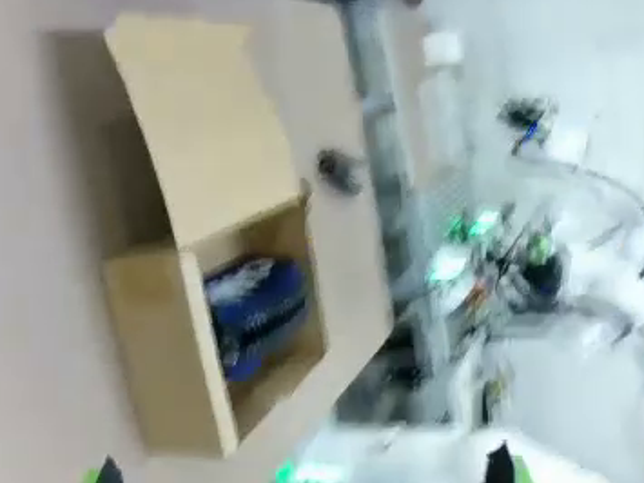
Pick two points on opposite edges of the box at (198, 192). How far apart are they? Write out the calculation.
Actual span ≈ 37.7 cm
Opposite edges: (176, 20), (233, 449)
Span in pixels = √((233 − 176)² + (449 − 20)²) = 433 px
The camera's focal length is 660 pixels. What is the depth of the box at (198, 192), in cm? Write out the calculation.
Distance from the camera = focal length × actual span ÷ span in pixels = 660 × 37.7 ÷ 433 = 57.5 cm
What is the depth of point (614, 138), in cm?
296.3
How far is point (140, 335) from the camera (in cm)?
55.8
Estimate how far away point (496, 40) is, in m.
3.094
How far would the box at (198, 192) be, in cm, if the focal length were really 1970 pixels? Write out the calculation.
Distance from the camera = focal length × actual span ÷ span in pixels = 1970 × 37.7 ÷ 433 = 171.5 cm
